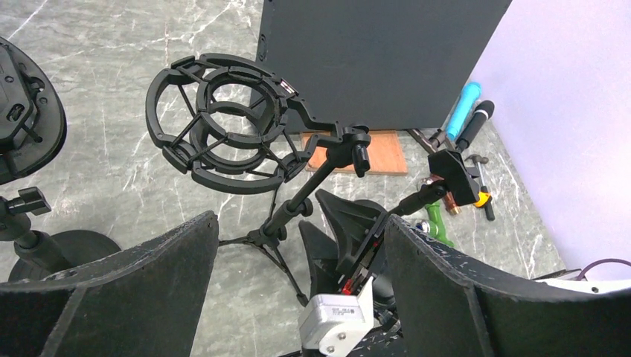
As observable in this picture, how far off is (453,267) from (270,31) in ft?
1.367

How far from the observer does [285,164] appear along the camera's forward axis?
19.3cm

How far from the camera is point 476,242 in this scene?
2.168 ft

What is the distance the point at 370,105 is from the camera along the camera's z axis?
1.938 feet

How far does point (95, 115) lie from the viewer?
46.3 centimetres

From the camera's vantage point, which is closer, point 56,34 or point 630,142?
point 56,34

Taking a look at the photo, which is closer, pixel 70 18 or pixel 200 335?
pixel 200 335

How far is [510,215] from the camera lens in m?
0.747

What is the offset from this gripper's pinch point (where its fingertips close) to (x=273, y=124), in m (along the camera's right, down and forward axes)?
(-0.020, -0.053, 0.057)

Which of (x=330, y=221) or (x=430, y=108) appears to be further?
(x=430, y=108)

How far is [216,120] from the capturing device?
54.0 centimetres

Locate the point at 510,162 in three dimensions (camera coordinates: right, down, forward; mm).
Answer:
(515, -48, 840)

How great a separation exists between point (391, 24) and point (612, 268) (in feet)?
2.377

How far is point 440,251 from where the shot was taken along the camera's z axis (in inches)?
3.86

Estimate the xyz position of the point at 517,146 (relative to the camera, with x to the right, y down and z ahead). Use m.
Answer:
(0.557, -0.095, 0.875)

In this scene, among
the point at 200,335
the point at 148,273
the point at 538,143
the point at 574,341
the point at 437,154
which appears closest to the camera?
the point at 574,341

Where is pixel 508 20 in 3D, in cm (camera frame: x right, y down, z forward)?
(53.9, -44.5, 88.3)

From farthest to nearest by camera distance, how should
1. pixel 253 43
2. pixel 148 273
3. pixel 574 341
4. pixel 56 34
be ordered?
1. pixel 253 43
2. pixel 56 34
3. pixel 148 273
4. pixel 574 341

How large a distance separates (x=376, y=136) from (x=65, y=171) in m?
0.518

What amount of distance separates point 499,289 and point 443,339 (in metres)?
0.026

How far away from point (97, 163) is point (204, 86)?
0.348 m

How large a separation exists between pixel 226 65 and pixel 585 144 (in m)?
0.866

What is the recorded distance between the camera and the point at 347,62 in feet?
1.669

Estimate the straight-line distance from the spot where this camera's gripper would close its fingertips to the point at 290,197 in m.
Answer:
0.386

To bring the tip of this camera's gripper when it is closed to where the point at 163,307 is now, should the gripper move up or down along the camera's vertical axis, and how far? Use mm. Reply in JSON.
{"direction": "down", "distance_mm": 20}

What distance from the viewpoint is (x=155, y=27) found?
22.53 inches

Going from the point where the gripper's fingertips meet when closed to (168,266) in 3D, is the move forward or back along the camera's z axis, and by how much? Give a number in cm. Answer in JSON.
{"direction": "back", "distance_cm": 5.3}
